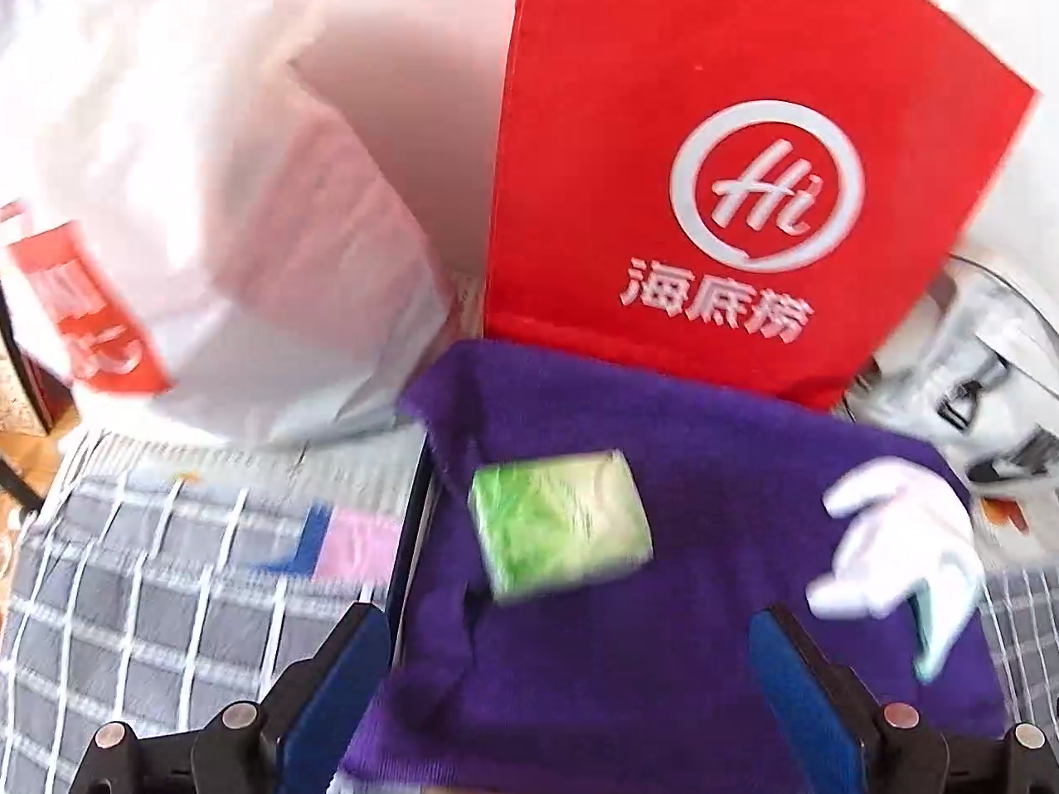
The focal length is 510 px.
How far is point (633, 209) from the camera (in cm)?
19.4
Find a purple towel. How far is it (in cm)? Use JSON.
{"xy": [621, 688], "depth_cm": 21.3}
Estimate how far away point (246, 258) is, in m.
0.128
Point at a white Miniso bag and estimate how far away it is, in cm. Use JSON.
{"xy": [990, 374], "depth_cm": 25.5}
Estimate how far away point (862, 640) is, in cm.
24.3
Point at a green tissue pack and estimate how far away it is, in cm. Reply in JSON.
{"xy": [557, 524], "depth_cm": 21.8}
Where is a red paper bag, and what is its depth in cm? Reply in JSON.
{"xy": [750, 142], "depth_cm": 16.0}
